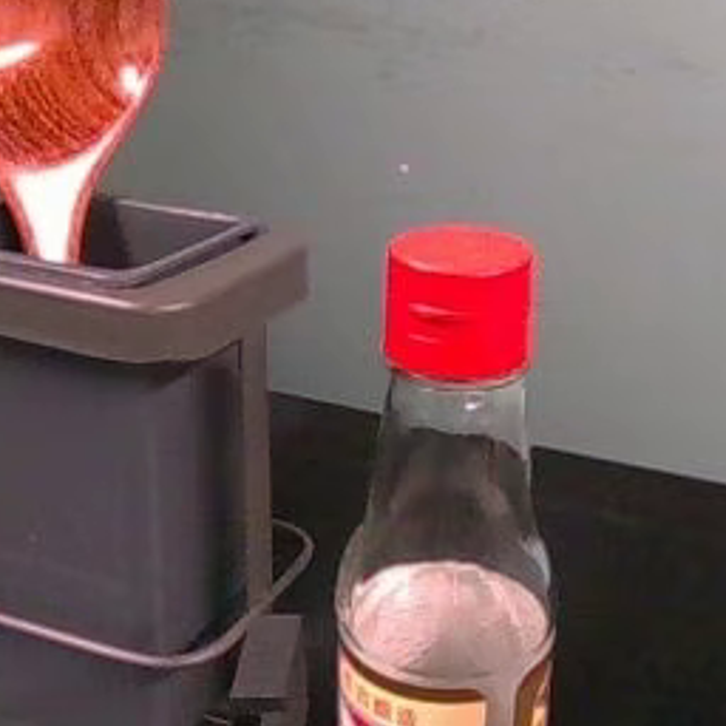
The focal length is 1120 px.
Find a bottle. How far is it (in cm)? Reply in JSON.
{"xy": [449, 619], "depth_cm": 22.2}
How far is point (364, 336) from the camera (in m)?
0.878
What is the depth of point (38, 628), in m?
0.245
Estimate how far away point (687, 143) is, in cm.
75.2
